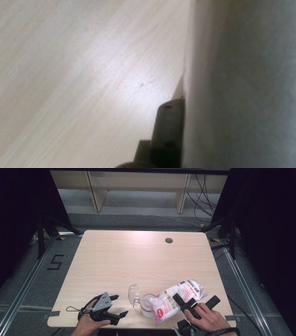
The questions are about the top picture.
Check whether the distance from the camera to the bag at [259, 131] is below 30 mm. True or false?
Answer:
false
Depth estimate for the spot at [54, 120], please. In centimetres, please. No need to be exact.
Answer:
30 cm
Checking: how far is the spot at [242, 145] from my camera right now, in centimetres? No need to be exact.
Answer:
6 cm
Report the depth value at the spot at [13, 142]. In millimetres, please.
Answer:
272 mm
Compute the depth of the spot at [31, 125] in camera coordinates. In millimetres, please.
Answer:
278 mm
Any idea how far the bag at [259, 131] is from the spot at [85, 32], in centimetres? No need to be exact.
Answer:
23 cm
